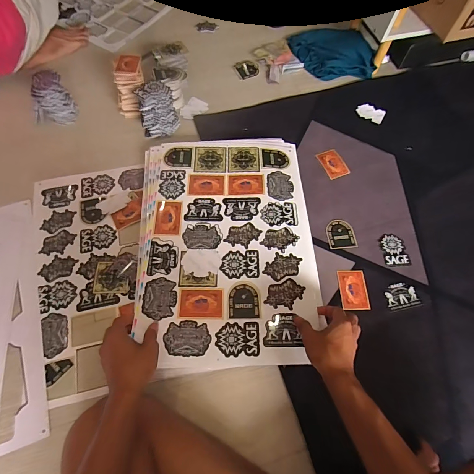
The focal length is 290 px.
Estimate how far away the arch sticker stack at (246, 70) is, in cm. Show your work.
Opposite edges: (233, 68), (259, 68)
Physical span ~ 7.6 cm
Apparent span = 259 - 233 = 26 px
Depth = focal length * physical span / apparent span = 290 * 7.6 / 26 = 84.8 cm
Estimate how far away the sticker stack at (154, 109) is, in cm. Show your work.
Opposite edges: (151, 81), (164, 137)
Physical span ~ 14.3 cm
Apparent span = sqrt((164 - 151)**2 + (137 - 81)**2) = 57 px
Depth = focal length * physical span / apparent span = 290 * 14.3 / 57 = 72.8 cm
